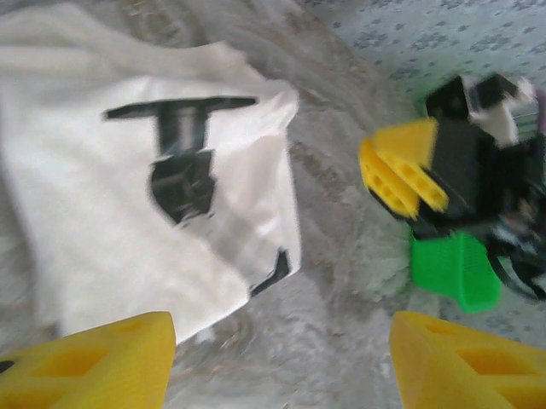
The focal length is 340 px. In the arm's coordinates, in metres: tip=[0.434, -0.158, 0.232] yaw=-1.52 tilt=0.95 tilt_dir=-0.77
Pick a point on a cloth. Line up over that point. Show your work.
Cloth: at (113, 260)
Spot straight below the gripper: (90, 285)
Gap right in the image ≈ 0.014 m
Gap up in the image ≈ 0.016 m
Image right, in the arm's axes = (cos(yaw), sin(yaw)) = (cos(-1.52), sin(-1.52)) = (0.051, -0.999)
Image up, in the arm's axes = (-sin(yaw), cos(yaw)) = (0.999, 0.051)
Move = gap right × image right + gap up × image up = 0.014 × (0.051, -0.999) + 0.016 × (0.999, 0.051) = (0.017, -0.013) m
Target = tip + move = (0.434, -0.158) + (0.017, -0.013) = (0.451, -0.171) m
Distance to move = √(0.017² + (-0.013)²) = 0.021 m
Lined up to begin with (within 0.02 m)? 0.021 ≥ 0.02, so no
